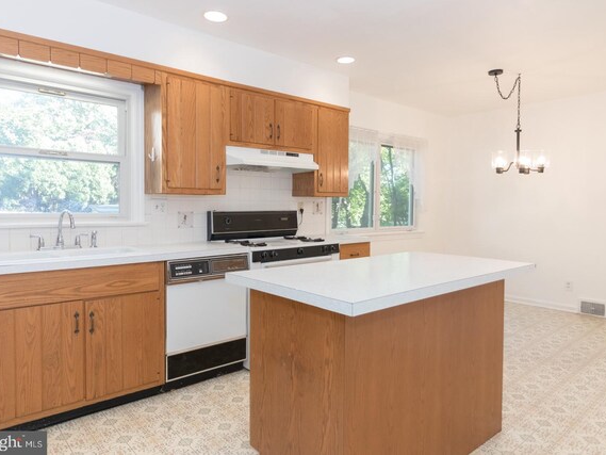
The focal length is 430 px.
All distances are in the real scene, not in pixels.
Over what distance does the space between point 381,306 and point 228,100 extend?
2.52 metres

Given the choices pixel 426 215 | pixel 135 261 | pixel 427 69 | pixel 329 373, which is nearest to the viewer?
pixel 329 373

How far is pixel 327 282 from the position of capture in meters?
1.84

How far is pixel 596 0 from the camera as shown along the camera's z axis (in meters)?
2.69

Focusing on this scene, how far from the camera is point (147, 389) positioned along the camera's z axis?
2860 millimetres

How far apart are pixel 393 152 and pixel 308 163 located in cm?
213

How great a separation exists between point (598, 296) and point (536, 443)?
3366 millimetres

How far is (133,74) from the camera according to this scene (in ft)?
9.99

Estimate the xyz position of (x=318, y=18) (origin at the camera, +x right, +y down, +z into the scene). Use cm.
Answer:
(12, -151, 308)

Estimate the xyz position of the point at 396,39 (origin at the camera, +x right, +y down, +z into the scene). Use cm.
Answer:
(76, -151, 342)

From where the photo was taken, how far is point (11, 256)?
2.66m

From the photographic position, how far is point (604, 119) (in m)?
4.78

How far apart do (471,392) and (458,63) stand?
2991 mm

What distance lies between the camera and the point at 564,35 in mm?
3238

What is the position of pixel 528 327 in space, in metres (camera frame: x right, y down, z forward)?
(2.39, 1.06, 4.45)

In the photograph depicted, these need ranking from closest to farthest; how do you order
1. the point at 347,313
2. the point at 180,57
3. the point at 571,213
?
1. the point at 347,313
2. the point at 180,57
3. the point at 571,213

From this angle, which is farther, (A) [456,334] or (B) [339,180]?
(B) [339,180]

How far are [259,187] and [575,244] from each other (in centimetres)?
386

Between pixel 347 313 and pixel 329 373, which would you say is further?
pixel 329 373

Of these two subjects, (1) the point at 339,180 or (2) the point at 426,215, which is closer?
(1) the point at 339,180

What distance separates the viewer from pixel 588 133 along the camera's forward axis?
4905 mm

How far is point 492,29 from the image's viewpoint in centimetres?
316

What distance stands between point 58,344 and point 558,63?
457cm
